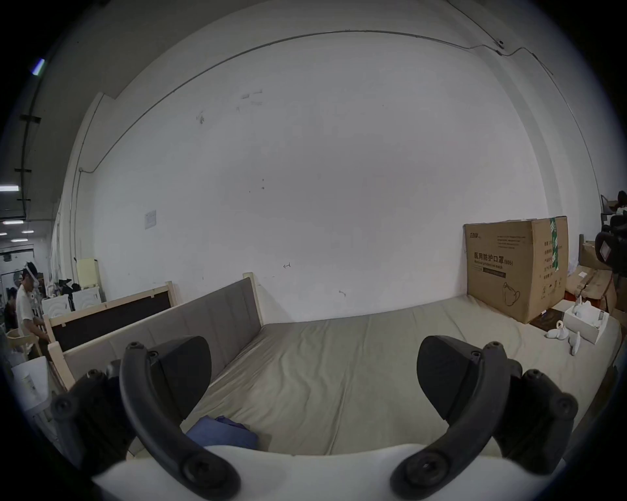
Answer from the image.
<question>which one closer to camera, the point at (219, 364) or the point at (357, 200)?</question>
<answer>The point at (219, 364)</answer>
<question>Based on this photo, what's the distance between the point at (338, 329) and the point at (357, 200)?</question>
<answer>31.2 in</answer>
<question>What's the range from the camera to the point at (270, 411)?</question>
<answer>17.5 in</answer>
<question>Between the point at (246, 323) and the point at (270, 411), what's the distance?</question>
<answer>24.8 in</answer>
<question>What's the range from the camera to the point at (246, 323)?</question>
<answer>39.7 in</answer>
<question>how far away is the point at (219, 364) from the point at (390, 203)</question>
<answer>51.3 in</answer>
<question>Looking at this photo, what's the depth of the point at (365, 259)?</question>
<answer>44.8 in</answer>
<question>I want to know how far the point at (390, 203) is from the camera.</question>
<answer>43.0 in</answer>
